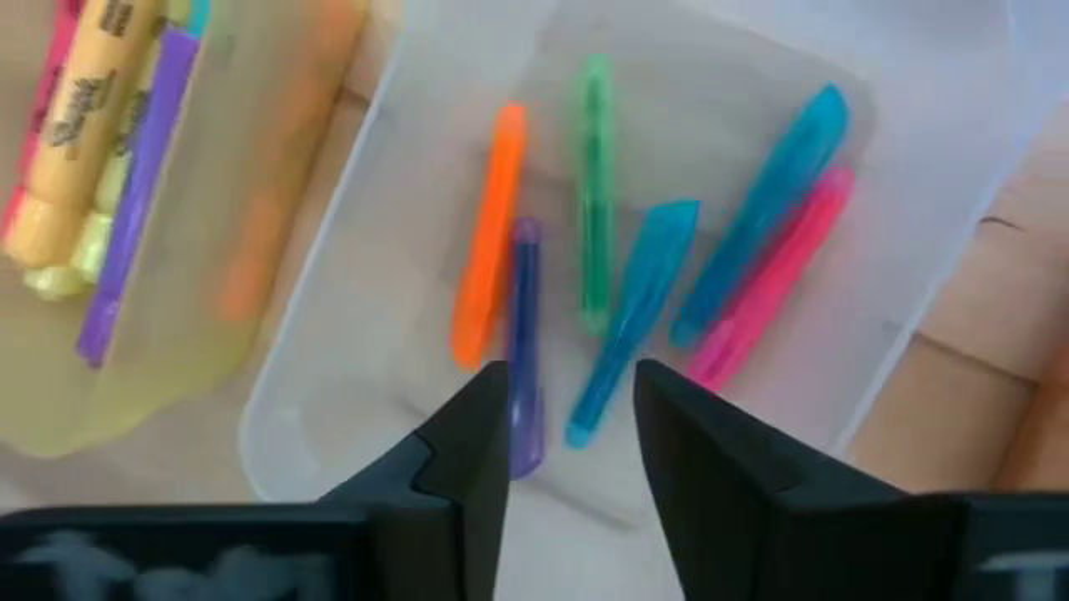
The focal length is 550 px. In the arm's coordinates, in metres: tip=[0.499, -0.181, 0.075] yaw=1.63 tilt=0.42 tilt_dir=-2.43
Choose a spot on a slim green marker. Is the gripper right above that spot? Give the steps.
Slim green marker: pixel (595, 80)
Going straight down, the gripper lands at: (622, 346)
Error right in the picture ≈ -0.010 m
Error up in the picture ≈ 0.088 m
Picture right, in the arm's axes = (cos(yaw), sin(yaw)) = (cos(1.63), sin(1.63)) = (-0.059, 0.998)
Picture up, in the arm's axes = (-sin(yaw), cos(yaw)) = (-0.998, -0.059)
Move = error right · picture right + error up · picture up = -0.010 · (-0.059, 0.998) + 0.088 · (-0.998, -0.059) = (-0.087, -0.015) m
New position = tip + move = (0.499, -0.181) + (-0.087, -0.015) = (0.412, -0.196) m
Distance to move = √((-0.087)² + (-0.015)²) = 0.088 m
Lined up (within 0.02 m)? 0.088 ≥ 0.02, so no
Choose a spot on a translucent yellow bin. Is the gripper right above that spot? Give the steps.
Translucent yellow bin: pixel (276, 49)
Going straight down, the gripper lands at: (622, 346)
Error right in the picture ≈ -0.103 m
Error up in the picture ≈ 0.093 m
Picture right, in the arm's axes = (cos(yaw), sin(yaw)) = (cos(1.63), sin(1.63)) = (-0.059, 0.998)
Picture up, in the arm's axes = (-sin(yaw), cos(yaw)) = (-0.998, -0.059)
Move = error right · picture right + error up · picture up = -0.103 · (-0.059, 0.998) + 0.093 · (-0.998, -0.059) = (-0.087, -0.108) m
New position = tip + move = (0.499, -0.181) + (-0.087, -0.108) = (0.412, -0.289) m
Distance to move = √((-0.087)² + (-0.108)²) = 0.139 m
Lined up (within 0.02 m)? 0.139 ≥ 0.02, so no
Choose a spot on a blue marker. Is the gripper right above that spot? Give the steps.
Blue marker: pixel (662, 244)
Going straight down, the gripper lands at: (622, 346)
Error right in the picture ≈ 0.012 m
Error up in the picture ≈ 0.033 m
Picture right, in the arm's axes = (cos(yaw), sin(yaw)) = (cos(1.63), sin(1.63)) = (-0.059, 0.998)
Picture up, in the arm's axes = (-sin(yaw), cos(yaw)) = (-0.998, -0.059)
Move = error right · picture right + error up · picture up = 0.012 · (-0.059, 0.998) + 0.033 · (-0.998, -0.059) = (-0.034, 0.010) m
New position = tip + move = (0.499, -0.181) + (-0.034, 0.010) = (0.465, -0.171) m
Distance to move = √((-0.034)² + 0.010²) = 0.035 m
Lined up (within 0.02 m)? 0.035 ≥ 0.02, so no
